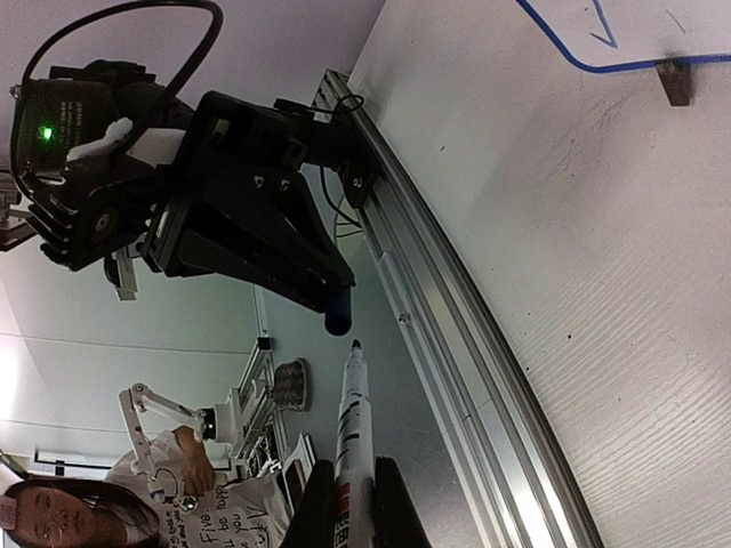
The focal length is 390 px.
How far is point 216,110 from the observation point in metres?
0.169

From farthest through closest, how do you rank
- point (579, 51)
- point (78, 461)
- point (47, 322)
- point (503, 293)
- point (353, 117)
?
point (78, 461) > point (47, 322) > point (353, 117) > point (503, 293) > point (579, 51)

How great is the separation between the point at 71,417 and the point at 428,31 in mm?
2753

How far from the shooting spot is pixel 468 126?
354 mm

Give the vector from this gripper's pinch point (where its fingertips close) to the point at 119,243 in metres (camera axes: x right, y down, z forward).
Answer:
(-0.100, -0.064, 0.047)

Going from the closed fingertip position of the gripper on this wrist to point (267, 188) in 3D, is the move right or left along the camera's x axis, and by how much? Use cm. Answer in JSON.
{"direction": "left", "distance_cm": 4.7}

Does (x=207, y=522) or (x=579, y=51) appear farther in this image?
(x=207, y=522)

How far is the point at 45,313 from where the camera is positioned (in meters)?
1.263

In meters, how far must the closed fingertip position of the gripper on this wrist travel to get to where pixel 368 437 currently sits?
0.013

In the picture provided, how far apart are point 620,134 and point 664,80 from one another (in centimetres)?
5.5

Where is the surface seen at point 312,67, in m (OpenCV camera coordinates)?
(-0.078, -0.360, 0.616)

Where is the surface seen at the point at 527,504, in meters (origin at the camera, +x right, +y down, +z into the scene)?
(0.125, 0.168, 0.238)

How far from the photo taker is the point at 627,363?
0.201 meters

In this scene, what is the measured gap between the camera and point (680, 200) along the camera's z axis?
0.176 metres

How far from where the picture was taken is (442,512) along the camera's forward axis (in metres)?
0.315

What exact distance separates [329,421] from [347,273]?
41.8cm

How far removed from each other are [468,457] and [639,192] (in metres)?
0.240

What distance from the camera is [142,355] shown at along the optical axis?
1624 mm

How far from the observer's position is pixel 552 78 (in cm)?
26.3

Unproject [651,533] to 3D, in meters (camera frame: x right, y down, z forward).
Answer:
(0.180, 0.158, 0.157)

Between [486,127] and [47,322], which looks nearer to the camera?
[486,127]

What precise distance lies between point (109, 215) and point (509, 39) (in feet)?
1.157

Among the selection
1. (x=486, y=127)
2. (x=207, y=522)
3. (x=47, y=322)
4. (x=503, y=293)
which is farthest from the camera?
(x=47, y=322)

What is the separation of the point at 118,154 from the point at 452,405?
308mm

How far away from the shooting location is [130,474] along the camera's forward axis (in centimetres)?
75.8

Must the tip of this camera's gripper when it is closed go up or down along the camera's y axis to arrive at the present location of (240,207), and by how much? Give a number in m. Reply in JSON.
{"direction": "up", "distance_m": 0.082}

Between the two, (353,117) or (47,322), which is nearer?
(353,117)
